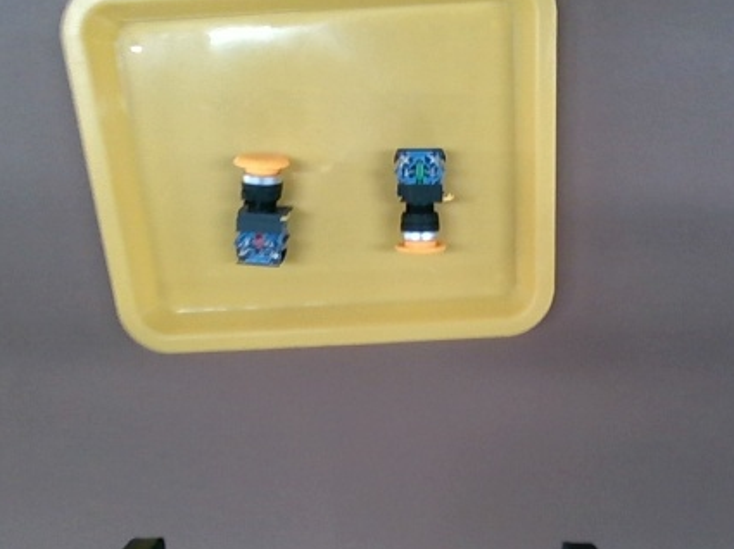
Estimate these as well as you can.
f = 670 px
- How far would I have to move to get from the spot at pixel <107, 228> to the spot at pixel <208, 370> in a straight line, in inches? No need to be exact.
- 5 inches
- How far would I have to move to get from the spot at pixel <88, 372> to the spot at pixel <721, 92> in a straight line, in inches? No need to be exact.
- 21 inches
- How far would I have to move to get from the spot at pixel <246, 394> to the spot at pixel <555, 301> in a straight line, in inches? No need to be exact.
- 11 inches
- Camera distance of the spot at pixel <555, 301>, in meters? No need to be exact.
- 0.53 meters
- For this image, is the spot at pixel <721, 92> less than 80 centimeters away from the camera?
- yes
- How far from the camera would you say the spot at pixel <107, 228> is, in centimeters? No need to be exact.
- 51 centimeters
